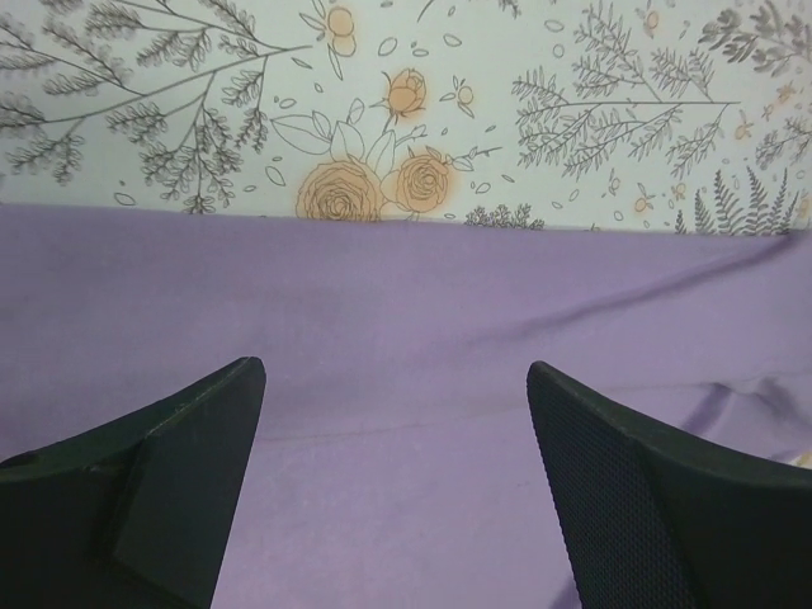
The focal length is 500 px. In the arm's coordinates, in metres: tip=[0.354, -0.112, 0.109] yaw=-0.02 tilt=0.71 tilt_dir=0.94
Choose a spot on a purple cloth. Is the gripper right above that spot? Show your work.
Purple cloth: pixel (406, 330)
Going straight down, the gripper lands at: (307, 295)
Offset right in the image ≈ 0.049 m
Offset up in the image ≈ -0.024 m
Image right, in the arm's axes = (cos(yaw), sin(yaw)) = (cos(-0.02), sin(-0.02)) = (1.000, -0.020)
Image up, in the arm's axes = (-sin(yaw), cos(yaw)) = (0.020, 1.000)
Move = offset right × image right + offset up × image up = 0.049 × (1.000, -0.020) + (-0.024) × (0.020, 1.000) = (0.049, -0.025) m
New position = tip + move = (0.354, -0.112) + (0.049, -0.025) = (0.403, -0.137) m
Length of the move = √(0.049² + (-0.025)²) = 0.055 m
Lined up (within 0.02 m)? 0.055 ≥ 0.02, so no
